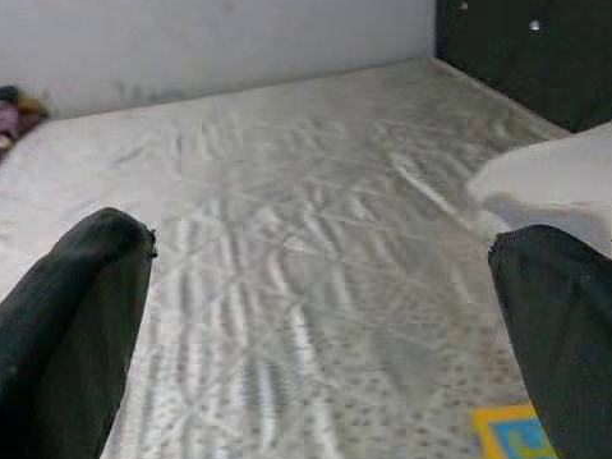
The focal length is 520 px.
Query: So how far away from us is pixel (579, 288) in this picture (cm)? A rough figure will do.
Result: 8cm
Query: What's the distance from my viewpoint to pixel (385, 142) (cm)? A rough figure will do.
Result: 102cm
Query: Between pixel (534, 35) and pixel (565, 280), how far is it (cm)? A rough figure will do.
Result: 107cm
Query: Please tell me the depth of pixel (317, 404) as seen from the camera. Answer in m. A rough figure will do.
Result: 0.53m
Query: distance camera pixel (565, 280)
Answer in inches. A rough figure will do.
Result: 3in
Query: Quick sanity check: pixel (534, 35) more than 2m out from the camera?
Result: no
